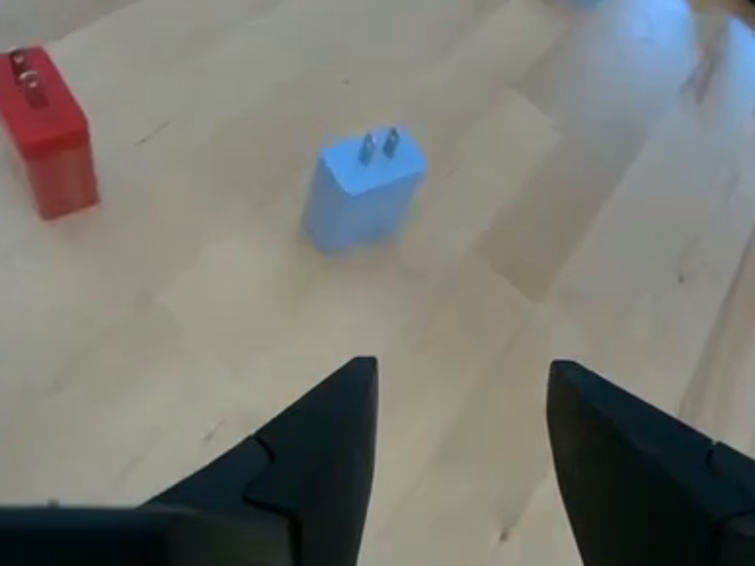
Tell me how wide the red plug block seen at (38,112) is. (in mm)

Approximately 28 millimetres.

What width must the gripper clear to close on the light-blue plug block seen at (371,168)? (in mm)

Approximately 59 millimetres.

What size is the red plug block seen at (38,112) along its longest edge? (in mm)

Approximately 70 millimetres.

